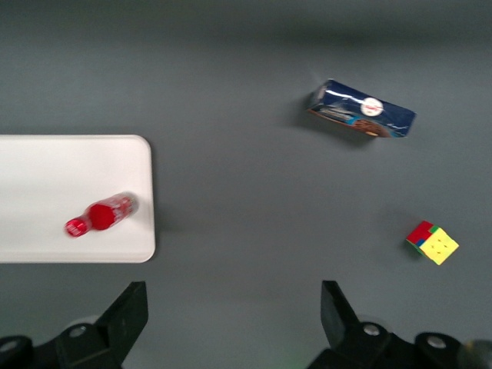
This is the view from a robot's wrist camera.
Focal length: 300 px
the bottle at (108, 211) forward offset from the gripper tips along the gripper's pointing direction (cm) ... 34.2
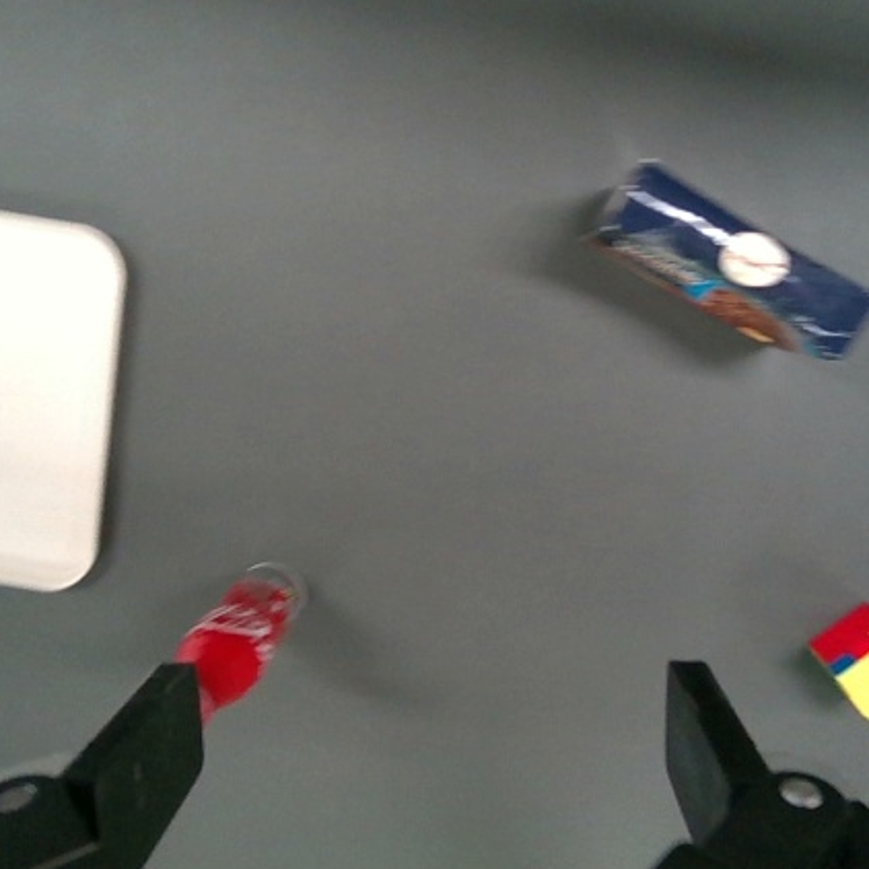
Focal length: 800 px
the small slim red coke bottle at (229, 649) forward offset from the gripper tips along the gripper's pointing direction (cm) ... 30.2
